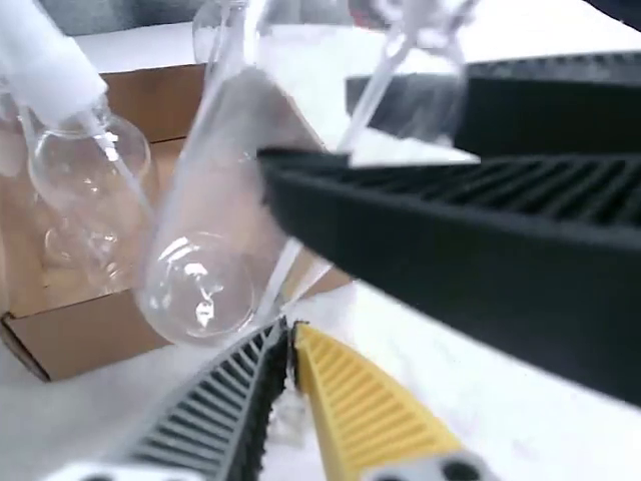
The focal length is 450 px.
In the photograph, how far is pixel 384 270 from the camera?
0.244 feet

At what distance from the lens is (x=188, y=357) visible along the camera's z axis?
219mm

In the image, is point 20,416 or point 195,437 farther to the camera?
point 20,416

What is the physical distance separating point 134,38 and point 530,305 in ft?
1.563

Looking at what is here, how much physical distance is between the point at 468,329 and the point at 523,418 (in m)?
0.157

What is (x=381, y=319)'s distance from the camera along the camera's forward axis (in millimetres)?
227

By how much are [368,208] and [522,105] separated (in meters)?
0.065

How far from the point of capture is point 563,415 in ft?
0.657

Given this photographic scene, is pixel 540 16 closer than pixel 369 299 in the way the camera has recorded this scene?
No

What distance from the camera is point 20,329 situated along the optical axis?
0.168 m

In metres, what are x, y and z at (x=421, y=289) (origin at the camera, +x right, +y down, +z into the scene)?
(0.016, 0.008, 0.072)

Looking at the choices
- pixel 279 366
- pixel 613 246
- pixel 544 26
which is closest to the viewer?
pixel 613 246

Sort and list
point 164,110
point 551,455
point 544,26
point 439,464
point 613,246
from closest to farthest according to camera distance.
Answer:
point 613,246, point 439,464, point 551,455, point 164,110, point 544,26

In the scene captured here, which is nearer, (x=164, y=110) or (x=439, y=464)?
(x=439, y=464)

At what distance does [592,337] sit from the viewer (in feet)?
0.194

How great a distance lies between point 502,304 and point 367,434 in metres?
0.040

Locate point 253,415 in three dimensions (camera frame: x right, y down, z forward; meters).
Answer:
(-0.014, 0.036, 0.093)

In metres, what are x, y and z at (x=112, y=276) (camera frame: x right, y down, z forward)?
(-0.110, 0.018, 0.237)

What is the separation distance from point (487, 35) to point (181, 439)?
0.496 metres

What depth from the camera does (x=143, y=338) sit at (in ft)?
0.676

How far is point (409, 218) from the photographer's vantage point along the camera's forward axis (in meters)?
0.068

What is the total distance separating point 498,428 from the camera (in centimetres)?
19.5
